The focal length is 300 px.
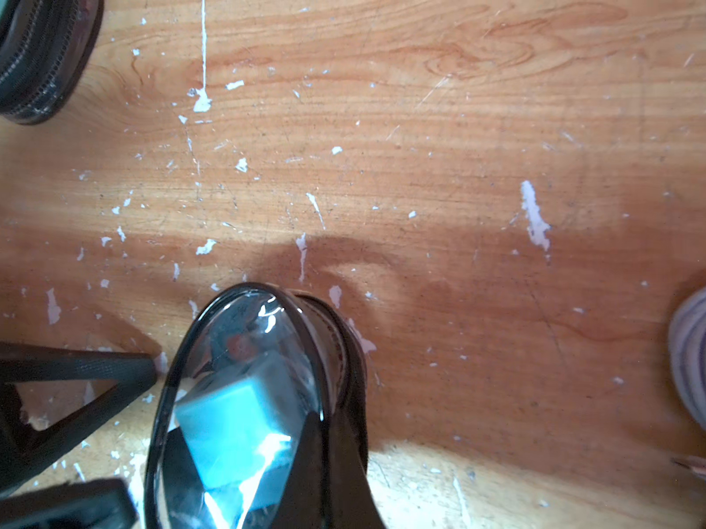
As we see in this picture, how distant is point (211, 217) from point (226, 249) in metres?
0.019

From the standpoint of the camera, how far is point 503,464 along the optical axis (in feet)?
0.416

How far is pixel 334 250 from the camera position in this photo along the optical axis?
0.142 meters

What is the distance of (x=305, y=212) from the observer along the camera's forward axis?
0.474 feet

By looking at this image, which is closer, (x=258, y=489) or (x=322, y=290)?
(x=258, y=489)

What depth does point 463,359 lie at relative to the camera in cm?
13.2

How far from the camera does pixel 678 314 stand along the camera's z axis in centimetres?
12.3

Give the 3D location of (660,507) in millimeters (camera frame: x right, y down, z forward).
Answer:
(111, 82, 121)

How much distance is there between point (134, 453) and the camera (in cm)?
14.4

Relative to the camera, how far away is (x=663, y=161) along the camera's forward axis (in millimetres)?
129

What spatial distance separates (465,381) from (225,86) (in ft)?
0.600

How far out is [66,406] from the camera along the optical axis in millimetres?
152

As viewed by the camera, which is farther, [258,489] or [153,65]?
[153,65]

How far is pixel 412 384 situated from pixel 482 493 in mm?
46

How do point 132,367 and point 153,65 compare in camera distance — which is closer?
point 132,367

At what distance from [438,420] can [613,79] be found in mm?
153

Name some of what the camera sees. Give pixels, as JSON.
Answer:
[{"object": "clear oval case", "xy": [242, 366]}, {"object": "matte teal cube adapter", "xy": [233, 426]}]

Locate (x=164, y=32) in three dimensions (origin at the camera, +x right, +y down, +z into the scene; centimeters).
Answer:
(-11.2, -12.9, 16.3)
